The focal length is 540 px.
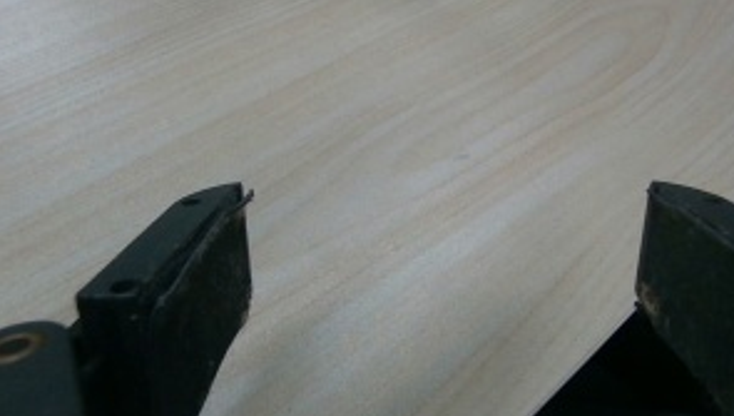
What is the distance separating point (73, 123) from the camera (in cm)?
14.9

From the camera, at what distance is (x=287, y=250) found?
13.2 centimetres

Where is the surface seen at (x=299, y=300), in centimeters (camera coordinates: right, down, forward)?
(-1.5, 2.1, 12.6)

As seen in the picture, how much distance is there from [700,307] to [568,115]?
0.309ft

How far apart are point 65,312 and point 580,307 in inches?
4.56

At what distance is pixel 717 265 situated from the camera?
0.072 metres

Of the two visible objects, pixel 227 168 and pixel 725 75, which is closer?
pixel 227 168

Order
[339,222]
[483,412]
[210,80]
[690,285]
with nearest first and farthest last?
[690,285]
[483,412]
[339,222]
[210,80]

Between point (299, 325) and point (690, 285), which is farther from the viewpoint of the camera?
point (299, 325)

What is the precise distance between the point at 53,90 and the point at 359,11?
0.311 feet

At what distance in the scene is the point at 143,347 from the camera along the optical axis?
0.065 m

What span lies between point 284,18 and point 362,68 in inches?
1.31

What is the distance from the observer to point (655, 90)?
0.167 m

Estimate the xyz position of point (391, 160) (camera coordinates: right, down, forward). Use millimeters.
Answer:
(7, -13, 148)

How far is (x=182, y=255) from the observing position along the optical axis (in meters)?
0.075

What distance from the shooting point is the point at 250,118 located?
0.502 feet

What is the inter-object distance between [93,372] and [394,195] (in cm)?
8.9

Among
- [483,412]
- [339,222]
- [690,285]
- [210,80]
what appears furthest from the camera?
[210,80]

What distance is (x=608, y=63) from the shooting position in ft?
0.567

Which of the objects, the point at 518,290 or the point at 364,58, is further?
the point at 364,58

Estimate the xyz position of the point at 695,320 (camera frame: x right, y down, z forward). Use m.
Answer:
(0.049, 0.017, 0.078)

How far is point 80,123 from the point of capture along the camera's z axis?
149mm
